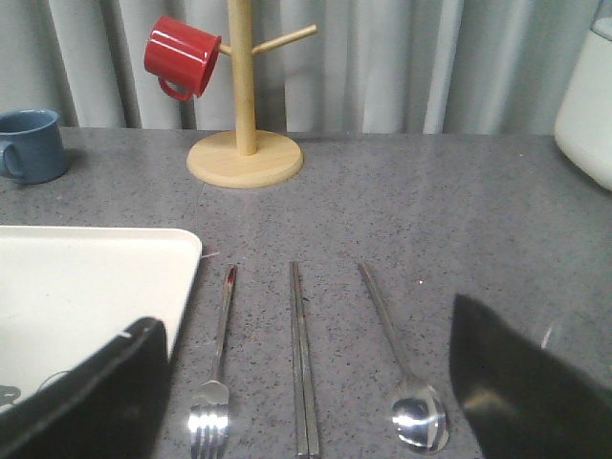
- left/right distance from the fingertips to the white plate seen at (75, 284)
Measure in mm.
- 203 mm left
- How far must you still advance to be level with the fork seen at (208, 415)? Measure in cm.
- 14.2 cm
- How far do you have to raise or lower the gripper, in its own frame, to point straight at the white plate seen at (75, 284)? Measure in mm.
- 128 mm down
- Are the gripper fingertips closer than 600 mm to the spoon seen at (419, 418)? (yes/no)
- yes
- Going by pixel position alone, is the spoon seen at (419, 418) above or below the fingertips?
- below
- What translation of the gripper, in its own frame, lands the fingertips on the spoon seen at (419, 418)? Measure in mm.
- 73 mm right / 163 mm down / 150 mm forward
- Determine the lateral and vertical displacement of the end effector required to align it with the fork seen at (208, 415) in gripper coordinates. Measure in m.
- 0.065 m left / 0.154 m down
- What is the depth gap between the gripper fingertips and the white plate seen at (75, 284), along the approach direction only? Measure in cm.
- 26.7 cm
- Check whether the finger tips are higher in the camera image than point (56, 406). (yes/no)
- yes
